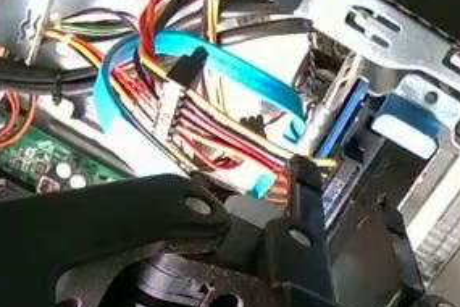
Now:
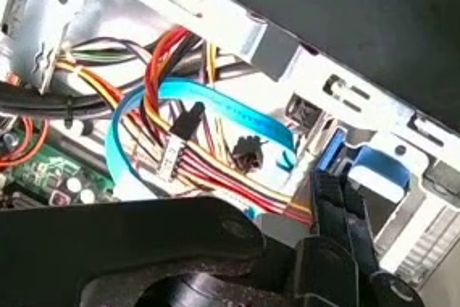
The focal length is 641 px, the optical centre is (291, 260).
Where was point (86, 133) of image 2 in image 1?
[77, 115]
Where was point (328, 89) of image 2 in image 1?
[351, 21]
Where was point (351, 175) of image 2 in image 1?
[375, 128]
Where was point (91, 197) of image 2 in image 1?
[81, 183]
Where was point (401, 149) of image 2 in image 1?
[432, 96]
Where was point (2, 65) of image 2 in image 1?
out of view
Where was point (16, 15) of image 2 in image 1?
out of view
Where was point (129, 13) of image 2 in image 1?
out of view
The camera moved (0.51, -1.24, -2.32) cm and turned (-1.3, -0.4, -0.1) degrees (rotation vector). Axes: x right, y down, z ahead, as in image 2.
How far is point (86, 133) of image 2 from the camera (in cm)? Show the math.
Same point in image 1: (77, 115)
Lens distortion: small
With the camera's turn undone = (77, 115) rotated by (1.3, 0.4, 0.1) degrees = (81, 100)
Parallax in y = 100 - 133 = -33 px
Pixels from centre = 100 - 260 = -160 px
Depth = (focal length * move down - pixels from centre * move ahead) / parallax = (641 * (-1.24) - (-160) * (-2.32)) / (-33) = (-794.84 - 371.2) / (-33) = -1166.04 / (-33) = 35.3 cm
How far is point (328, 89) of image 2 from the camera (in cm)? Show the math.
Same point in image 1: (351, 21)
Lens distortion: small
With the camera's turn undone = (351, 21) rotated by (1.3, 0.4, 0.1) degrees = (356, 4)
Parallax in y = 4 - 89 = -85 px
Pixels from centre = 4 - 260 = -256 px
Depth = (focal length * move down - pixels from centre * move ahead) / parallax = (641 * (-1.24) - (-256) * (-2.32)) / (-85) = (-794.84 - 593.92) / (-85) = -1388.76 / (-85) = 16.3 cm
